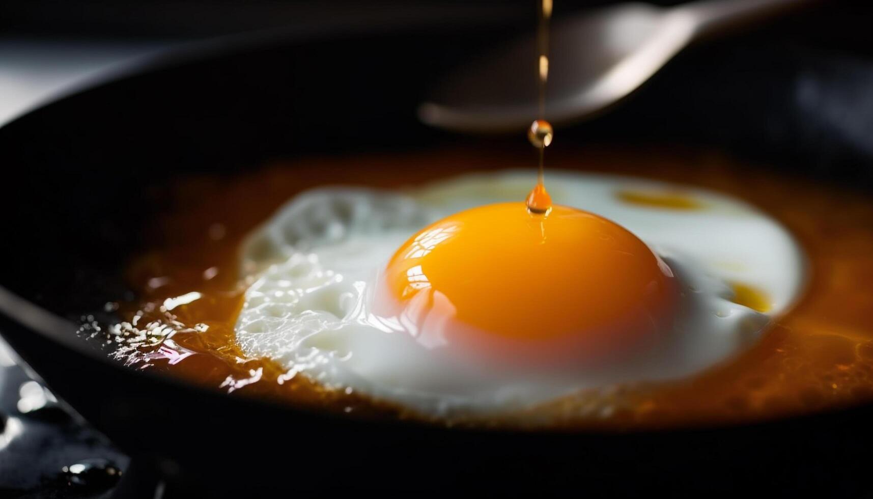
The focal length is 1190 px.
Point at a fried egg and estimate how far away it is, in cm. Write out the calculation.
Pixel: (511, 289)
Endpoints: (245, 302), (803, 276)
Span in pixels = sqrt((803 - 245)**2 + (302 - 276)**2) = 559 px
Actual span ~ 8.8 cm
Depth = focal length * actual span / span in pixels = 1190 * 8.8 / 559 = 18.7 cm
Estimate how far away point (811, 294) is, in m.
0.211
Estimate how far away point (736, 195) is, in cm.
24.9
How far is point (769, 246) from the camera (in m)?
0.223
